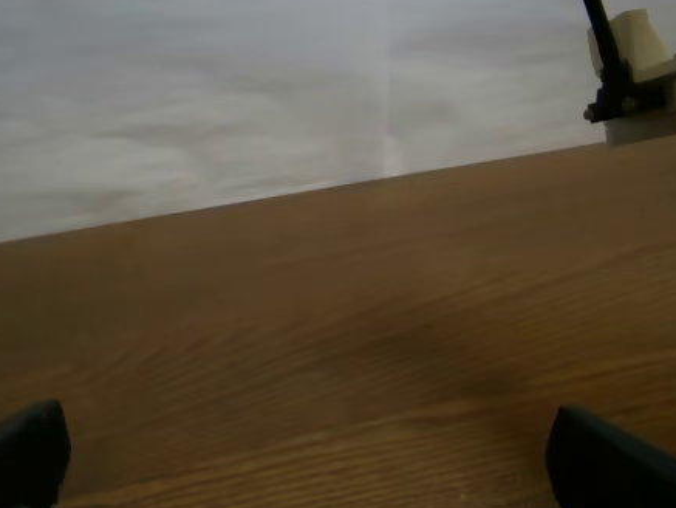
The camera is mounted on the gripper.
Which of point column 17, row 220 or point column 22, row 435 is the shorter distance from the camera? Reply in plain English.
The nearer one is point column 22, row 435.
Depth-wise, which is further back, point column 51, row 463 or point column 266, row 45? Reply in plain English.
Point column 266, row 45 is the farther one.
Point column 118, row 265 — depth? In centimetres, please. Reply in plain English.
The camera is 51 cm from point column 118, row 265.
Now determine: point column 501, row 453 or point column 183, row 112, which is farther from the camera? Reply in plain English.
That's point column 183, row 112.
